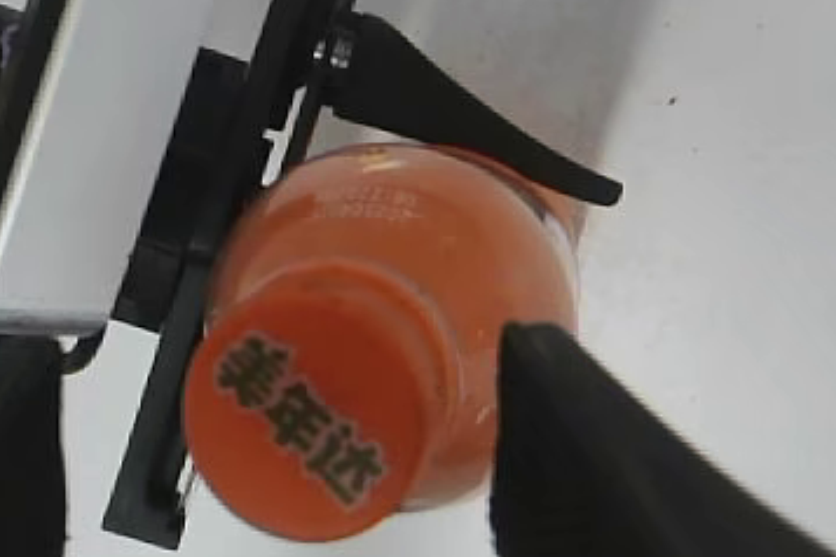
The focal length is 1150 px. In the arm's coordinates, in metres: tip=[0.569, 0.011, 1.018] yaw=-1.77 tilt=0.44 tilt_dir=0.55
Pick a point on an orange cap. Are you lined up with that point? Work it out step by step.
Orange cap: pixel (317, 382)
Spot straight below the gripper: (301, 397)
Error right in the picture ≈ 0.002 m
Error up in the picture ≈ 0.001 m
Picture right, in the arm's axes = (cos(yaw), sin(yaw)) = (cos(-1.77), sin(-1.77)) = (-0.198, -0.980)
Picture up, in the arm's axes = (-sin(yaw), cos(yaw)) = (0.980, -0.198)
Move = error right * picture right + error up * picture up = 0.002 * (-0.198, -0.980) + 0.001 * (0.980, -0.198) = (0.001, -0.002) m
Target = tip + move = (0.569, 0.011) + (0.001, -0.002) = (0.570, 0.009) m
Distance to move = sqrt(0.001^2 + (-0.002)^2) = 0.002 m
Lined up (within 0.02 m)? 0.002 < 0.02, so yes
